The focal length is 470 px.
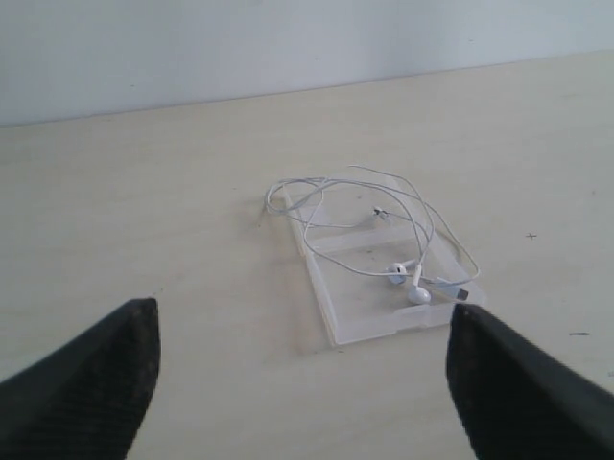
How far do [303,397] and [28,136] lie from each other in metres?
0.486

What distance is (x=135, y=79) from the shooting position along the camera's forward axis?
59.9cm

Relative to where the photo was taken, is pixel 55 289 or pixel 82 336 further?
pixel 55 289

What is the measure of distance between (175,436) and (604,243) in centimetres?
35.4

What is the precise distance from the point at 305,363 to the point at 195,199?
0.218m

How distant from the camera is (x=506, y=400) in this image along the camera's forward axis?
93 millimetres

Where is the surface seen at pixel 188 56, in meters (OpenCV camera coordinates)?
(-0.147, -0.193, 0.600)

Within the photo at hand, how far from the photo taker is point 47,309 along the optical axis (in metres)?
0.351

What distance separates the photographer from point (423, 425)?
10.71 inches

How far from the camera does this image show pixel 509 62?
0.745 meters

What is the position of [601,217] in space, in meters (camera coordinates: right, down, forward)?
(0.259, 0.007, 0.418)

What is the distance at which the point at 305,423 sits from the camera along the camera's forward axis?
275mm

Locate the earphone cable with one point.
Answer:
(419, 292)

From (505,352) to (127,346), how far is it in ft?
0.246

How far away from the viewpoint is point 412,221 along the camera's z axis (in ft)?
1.366

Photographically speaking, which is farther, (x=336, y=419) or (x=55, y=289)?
(x=55, y=289)

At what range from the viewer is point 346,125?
58.4 centimetres
